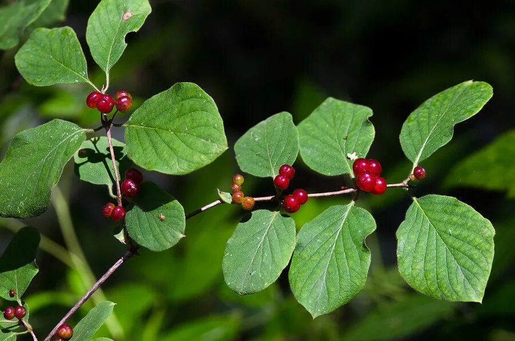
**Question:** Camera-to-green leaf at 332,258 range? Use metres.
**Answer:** 0.334

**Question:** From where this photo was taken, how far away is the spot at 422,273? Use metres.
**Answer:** 0.328

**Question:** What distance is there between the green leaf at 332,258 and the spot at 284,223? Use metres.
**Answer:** 0.024

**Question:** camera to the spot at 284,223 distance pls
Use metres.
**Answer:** 0.343

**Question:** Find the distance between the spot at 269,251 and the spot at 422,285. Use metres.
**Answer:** 0.061

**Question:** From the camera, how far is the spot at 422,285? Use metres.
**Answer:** 0.325

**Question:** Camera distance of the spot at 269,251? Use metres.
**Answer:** 0.334

